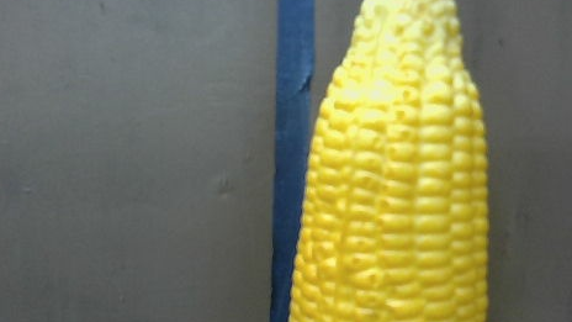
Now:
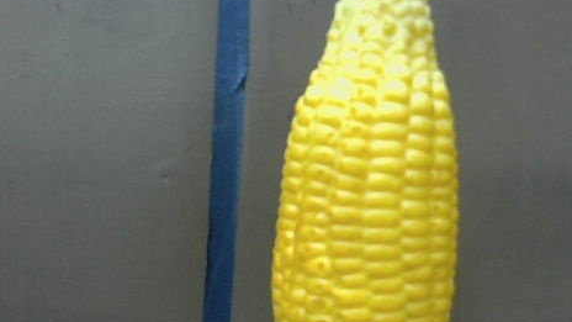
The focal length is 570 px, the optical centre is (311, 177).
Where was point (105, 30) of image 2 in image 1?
[153, 29]
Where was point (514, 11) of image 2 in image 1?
out of view
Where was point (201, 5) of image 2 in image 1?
out of view
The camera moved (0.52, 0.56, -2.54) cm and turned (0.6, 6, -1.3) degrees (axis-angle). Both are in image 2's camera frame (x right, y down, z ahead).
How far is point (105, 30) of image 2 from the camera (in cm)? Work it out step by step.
In image 1: (153, 29)
Lens distortion: small
With the camera's turn undone = (153, 29) rotated by (-0.6, -6, 1.3) degrees = (91, 26)
Parallax in x = 91 − 105 = -14 px
Pixels from centre = 91 − 311 = -220 px
Depth = (focal length × move right − pixels from centre × move ahead) ÷ parallax = (570 × 0.52 − (-220) × (-2.54)) ÷ (-14) = (296.4 − 558.8) ÷ (-14) = -262.4 ÷ (-14) = 18.7 cm
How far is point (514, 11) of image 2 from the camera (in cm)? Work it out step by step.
In image 1: out of view, so can't triangulate
Depth ≈ 17.4 cm
